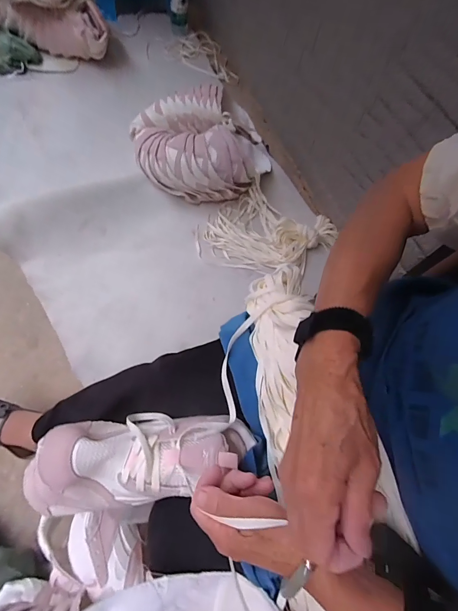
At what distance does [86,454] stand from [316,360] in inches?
10.13

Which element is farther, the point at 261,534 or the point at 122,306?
the point at 122,306

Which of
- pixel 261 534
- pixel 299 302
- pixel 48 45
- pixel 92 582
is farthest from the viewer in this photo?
pixel 48 45

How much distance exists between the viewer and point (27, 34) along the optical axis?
43.50 inches

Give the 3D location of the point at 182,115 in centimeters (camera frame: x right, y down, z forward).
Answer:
(-13.2, -53.4, 91.5)

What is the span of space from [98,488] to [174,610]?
0.140 meters

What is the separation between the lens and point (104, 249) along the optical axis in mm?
860

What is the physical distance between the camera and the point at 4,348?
75.9cm

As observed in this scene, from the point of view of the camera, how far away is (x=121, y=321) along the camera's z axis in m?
0.800

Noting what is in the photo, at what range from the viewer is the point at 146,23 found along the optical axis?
1.321 metres

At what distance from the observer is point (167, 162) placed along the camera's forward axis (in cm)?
83.3

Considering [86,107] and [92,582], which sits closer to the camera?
[92,582]

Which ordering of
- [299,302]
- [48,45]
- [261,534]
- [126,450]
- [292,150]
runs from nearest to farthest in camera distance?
[261,534] < [126,450] < [299,302] < [292,150] < [48,45]

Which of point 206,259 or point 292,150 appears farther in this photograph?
point 292,150

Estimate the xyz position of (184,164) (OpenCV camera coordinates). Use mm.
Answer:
(-111, -354, 814)

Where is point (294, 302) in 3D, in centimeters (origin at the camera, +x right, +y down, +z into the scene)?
(8.1, -0.3, 40.2)

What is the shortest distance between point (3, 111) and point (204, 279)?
2.920 feet

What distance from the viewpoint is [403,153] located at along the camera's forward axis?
24.57 inches

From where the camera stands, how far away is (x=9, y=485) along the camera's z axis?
0.666m

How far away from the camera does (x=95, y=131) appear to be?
1.069 metres

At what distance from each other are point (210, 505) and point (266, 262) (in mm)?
681

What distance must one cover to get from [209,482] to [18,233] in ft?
2.717

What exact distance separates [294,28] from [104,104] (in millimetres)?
670
